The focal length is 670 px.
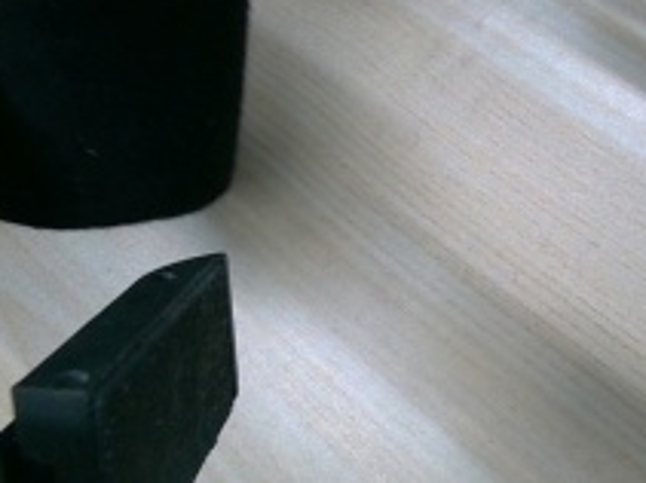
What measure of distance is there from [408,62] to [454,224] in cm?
4.2

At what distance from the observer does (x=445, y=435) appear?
142 mm

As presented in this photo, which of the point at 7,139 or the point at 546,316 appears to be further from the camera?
the point at 546,316

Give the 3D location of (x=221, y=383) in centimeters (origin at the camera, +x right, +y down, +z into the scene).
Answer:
(-1.4, 2.0, 9.6)

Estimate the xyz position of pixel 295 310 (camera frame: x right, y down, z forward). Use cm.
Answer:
(-0.6, 1.6, 16.0)

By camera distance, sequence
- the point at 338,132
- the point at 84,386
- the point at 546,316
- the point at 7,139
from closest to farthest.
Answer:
the point at 84,386, the point at 7,139, the point at 546,316, the point at 338,132

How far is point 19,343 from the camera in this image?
187 mm

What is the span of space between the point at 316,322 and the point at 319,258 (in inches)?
0.60

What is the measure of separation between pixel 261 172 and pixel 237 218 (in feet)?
0.042

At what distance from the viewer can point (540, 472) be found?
133 mm

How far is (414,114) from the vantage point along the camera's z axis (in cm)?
15.8

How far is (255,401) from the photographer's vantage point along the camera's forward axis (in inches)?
6.29

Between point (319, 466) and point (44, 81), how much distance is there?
0.095 meters

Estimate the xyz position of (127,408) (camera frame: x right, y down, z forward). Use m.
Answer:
(-0.019, 0.017, 0.070)

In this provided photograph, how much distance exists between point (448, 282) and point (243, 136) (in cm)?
6.5

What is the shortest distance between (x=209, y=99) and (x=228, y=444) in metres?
0.083

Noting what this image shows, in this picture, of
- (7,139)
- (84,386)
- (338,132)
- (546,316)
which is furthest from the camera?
(338,132)

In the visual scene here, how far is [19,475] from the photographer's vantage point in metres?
0.069

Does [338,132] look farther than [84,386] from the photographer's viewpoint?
Yes

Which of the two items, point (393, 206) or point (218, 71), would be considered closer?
point (218, 71)

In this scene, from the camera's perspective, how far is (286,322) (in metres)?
0.161

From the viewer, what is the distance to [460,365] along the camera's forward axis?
0.469 ft

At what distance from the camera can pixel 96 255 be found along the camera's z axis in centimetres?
18.4
